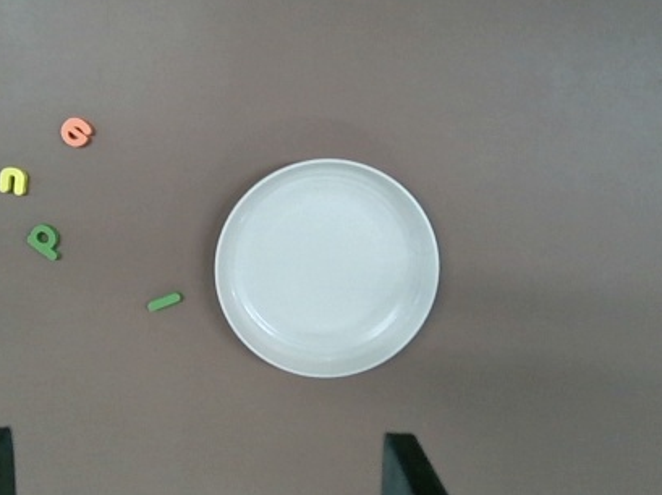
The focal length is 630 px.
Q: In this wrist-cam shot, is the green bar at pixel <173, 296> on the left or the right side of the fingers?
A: Left.
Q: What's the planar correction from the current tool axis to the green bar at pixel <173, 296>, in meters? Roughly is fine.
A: Left: 0.05 meters, then down: 0.06 meters.
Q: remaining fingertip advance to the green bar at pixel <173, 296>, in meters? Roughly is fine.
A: 0.42 meters.
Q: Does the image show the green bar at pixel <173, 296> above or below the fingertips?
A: Above.
